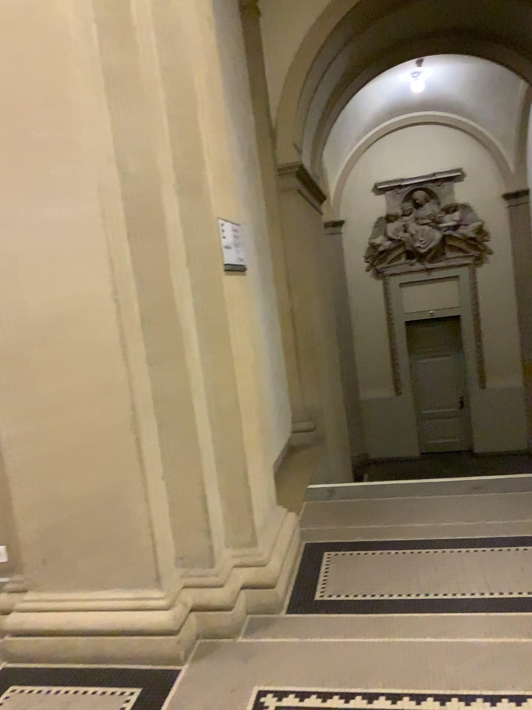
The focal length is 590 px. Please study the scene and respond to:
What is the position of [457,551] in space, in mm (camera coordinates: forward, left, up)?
(3021, -988, -1050)

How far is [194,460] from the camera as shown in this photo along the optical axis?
2.62 metres

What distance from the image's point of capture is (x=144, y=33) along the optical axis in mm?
2422

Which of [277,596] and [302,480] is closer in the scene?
[277,596]

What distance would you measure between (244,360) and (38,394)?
962 millimetres

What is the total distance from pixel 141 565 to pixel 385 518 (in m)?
1.64

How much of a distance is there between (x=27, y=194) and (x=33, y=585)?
1.67 meters

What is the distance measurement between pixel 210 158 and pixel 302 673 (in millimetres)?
2263

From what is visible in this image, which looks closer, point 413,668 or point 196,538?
point 413,668

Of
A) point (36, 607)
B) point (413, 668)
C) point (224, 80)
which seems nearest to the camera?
point (413, 668)

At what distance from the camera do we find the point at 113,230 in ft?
7.88

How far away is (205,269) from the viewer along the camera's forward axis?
2725mm

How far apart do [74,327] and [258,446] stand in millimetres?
1188

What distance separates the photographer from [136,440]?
2.44m

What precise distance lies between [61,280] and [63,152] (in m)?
0.50

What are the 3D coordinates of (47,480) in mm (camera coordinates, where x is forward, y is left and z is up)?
(2502, 925, -563)

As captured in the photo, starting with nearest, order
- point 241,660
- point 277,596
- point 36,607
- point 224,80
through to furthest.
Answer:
point 241,660 → point 36,607 → point 277,596 → point 224,80

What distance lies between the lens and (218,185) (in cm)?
292

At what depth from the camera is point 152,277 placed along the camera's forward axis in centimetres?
254

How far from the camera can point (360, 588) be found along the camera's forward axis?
279 cm

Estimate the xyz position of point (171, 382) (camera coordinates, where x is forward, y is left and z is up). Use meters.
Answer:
(2.56, 0.41, -0.15)

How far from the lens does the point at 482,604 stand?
8.26 feet
